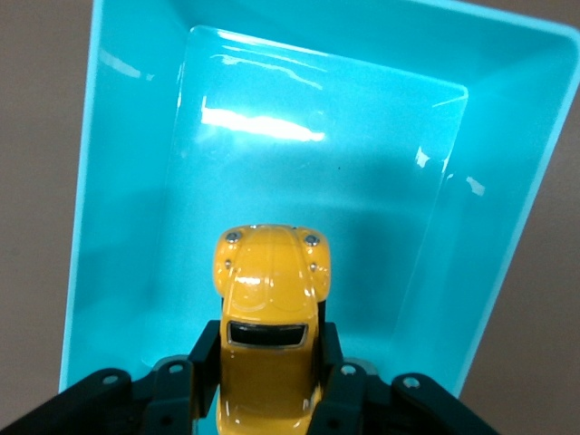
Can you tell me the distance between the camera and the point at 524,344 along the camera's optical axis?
30.8 cm

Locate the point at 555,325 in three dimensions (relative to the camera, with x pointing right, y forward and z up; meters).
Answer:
(0.228, 0.303, -0.091)

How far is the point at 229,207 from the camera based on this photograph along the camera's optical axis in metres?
0.29

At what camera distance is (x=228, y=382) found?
13.4 centimetres

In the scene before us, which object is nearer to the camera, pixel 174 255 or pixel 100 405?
pixel 100 405

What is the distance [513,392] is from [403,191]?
216 millimetres

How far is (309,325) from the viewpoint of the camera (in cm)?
13.6

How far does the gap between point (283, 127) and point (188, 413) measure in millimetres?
226

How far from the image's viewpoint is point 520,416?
0.32 meters

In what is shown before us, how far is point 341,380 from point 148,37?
0.21m

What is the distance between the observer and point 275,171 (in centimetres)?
28.5

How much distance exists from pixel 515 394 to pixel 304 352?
0.29 metres

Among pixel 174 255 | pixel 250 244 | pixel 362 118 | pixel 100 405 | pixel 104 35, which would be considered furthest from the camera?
pixel 174 255

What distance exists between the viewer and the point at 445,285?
0.25 m

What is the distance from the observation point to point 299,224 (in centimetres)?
29.4

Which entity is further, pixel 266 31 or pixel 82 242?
pixel 266 31

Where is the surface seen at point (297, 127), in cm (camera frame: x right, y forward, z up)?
(0.4, 27.7, 7.4)

